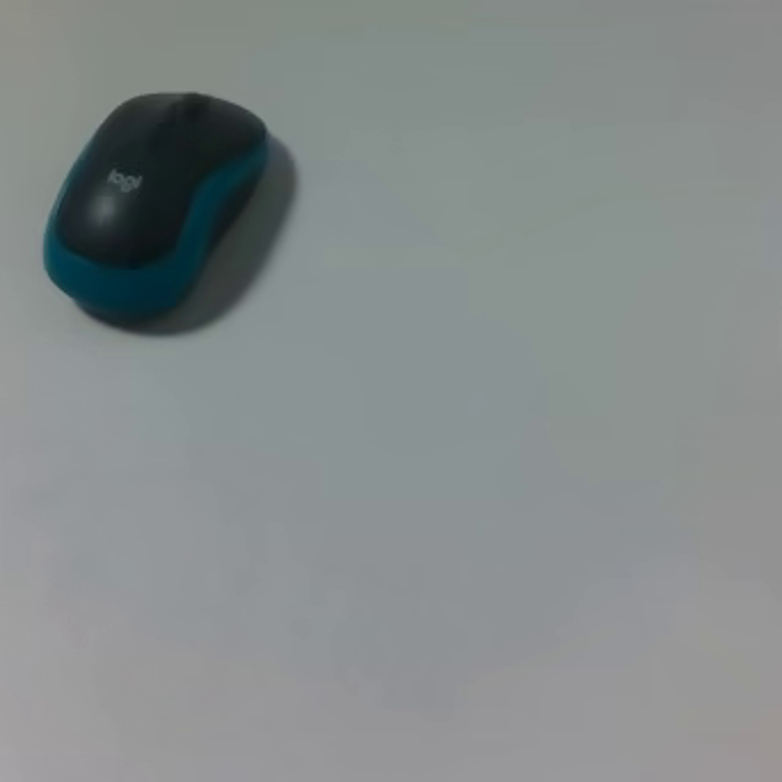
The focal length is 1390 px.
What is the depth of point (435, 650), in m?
0.394
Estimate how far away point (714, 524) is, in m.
0.415
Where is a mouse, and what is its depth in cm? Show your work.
Pixel: (168, 170)
Edge pixels: (80, 154), (216, 242)
Span in the image = sqrt((216 - 80)**2 + (242 - 154)**2) = 162 px
Actual span ~ 5.5 cm
Distance = focal length * actual span / span in the image = 1390 * 5.5 / 162 = 47.2 cm
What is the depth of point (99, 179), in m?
0.456
